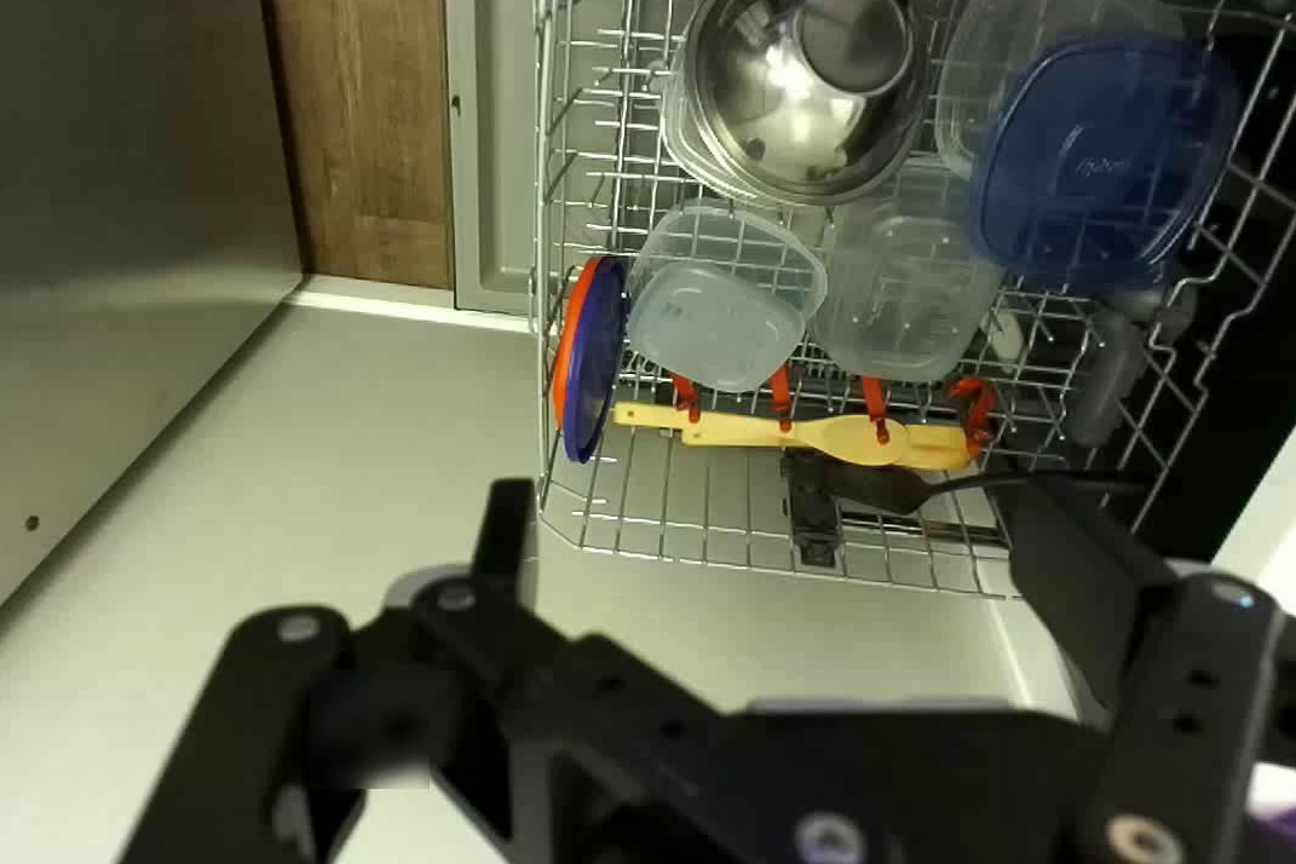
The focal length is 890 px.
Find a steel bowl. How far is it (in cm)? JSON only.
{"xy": [805, 97], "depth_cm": 65.3}
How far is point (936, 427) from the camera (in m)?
0.820
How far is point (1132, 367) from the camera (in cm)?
74.8
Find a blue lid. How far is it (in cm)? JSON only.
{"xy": [1106, 162], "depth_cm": 63.6}
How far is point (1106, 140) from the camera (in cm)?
62.8
